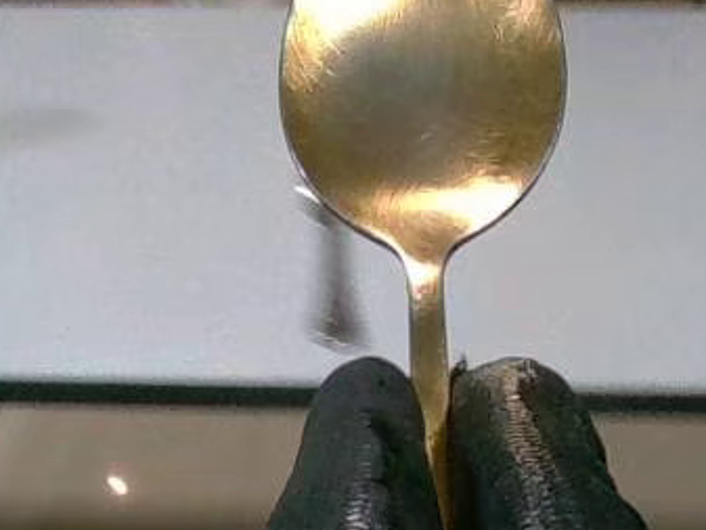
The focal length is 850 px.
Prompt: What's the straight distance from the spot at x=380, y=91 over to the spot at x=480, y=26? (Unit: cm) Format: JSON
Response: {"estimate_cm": 1.7}

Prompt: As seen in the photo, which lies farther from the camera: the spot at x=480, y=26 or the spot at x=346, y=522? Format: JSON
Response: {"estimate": "spot at x=480, y=26"}

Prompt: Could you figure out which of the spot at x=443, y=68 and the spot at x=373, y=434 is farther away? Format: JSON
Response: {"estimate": "spot at x=443, y=68"}

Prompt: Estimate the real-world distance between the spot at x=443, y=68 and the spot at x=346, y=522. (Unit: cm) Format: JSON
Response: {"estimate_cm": 7.5}

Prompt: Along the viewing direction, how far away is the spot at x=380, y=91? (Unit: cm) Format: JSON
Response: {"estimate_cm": 12.1}

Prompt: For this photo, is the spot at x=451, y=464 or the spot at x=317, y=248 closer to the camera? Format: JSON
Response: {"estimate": "spot at x=451, y=464"}

